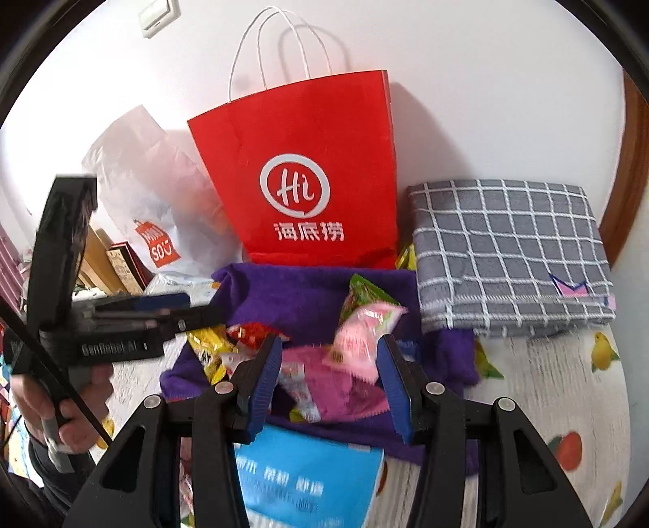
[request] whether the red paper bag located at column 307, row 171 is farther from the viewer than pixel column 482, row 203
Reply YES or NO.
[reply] NO
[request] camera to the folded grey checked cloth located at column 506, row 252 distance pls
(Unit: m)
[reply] approx. 0.27 m
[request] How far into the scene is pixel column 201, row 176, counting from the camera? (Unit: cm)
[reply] approx. 33 cm
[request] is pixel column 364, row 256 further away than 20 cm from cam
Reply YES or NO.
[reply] YES
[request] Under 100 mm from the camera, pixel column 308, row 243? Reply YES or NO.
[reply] NO
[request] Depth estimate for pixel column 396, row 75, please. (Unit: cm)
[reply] approx. 24 cm
